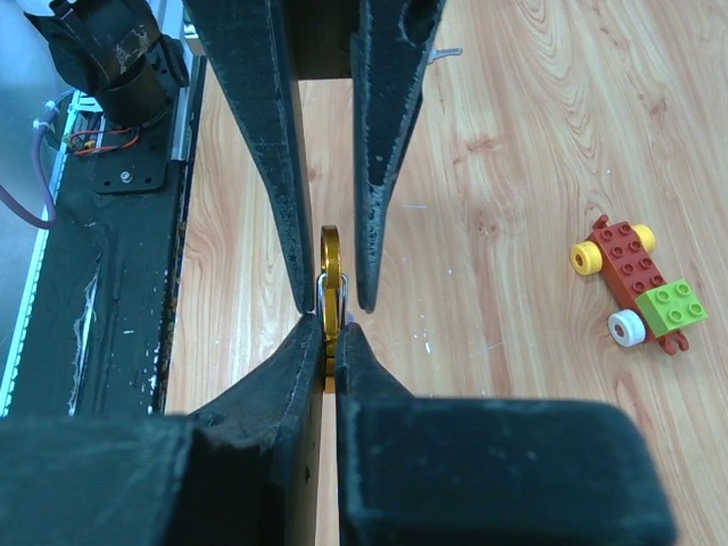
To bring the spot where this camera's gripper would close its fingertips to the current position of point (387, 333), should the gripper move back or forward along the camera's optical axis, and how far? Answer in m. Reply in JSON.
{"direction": "forward", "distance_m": 0.253}

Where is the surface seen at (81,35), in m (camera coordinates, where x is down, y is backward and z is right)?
(-0.182, -0.364, -0.217)

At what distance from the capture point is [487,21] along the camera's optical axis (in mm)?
545

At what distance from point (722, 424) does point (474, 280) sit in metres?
0.209

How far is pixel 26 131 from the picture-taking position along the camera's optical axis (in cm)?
49.8

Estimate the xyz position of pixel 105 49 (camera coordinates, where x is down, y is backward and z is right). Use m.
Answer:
(-0.180, -0.383, -0.208)

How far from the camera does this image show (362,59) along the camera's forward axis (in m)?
0.109

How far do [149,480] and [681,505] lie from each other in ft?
1.383

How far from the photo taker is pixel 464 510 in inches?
1.18

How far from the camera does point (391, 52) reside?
106 mm

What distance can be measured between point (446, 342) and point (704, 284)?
0.223 metres

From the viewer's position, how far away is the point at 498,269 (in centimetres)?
42.3

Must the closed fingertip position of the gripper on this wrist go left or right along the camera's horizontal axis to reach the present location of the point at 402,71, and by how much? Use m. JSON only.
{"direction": "right", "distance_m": 0.018}

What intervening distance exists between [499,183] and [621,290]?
5.57 inches

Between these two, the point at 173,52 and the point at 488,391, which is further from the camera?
the point at 173,52

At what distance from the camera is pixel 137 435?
0.033 m

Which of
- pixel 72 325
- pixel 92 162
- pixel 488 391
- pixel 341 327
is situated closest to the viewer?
pixel 341 327

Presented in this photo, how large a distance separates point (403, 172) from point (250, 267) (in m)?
0.169

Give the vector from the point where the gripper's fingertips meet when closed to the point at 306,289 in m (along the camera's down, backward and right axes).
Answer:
(-0.013, 0.014, -0.006)

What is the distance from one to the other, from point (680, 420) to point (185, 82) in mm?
551

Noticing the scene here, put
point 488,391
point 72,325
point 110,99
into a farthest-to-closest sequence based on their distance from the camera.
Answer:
point 110,99
point 72,325
point 488,391

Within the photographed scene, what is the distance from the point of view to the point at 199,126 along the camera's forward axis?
0.496m

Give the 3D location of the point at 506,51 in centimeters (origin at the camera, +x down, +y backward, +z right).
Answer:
(-23.8, -52.6, 15.3)

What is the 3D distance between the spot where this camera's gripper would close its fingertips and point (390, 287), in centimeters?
27.2

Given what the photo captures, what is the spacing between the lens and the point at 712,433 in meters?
0.364

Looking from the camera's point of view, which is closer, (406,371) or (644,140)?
(406,371)

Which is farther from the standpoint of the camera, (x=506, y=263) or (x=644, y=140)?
(x=644, y=140)
